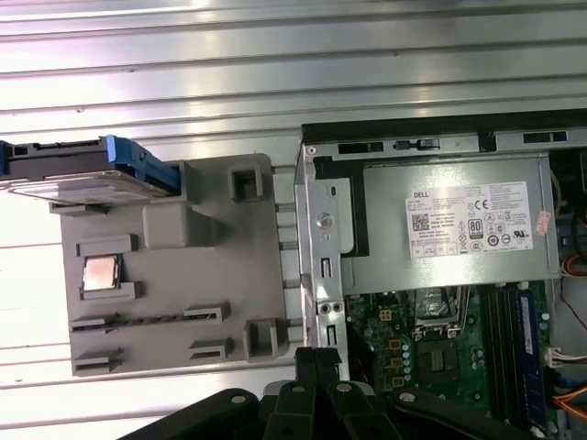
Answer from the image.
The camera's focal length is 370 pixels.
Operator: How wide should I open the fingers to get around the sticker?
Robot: 41 mm
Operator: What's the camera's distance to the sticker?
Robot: 222 mm
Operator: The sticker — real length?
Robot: 78 mm
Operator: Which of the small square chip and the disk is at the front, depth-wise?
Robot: The disk
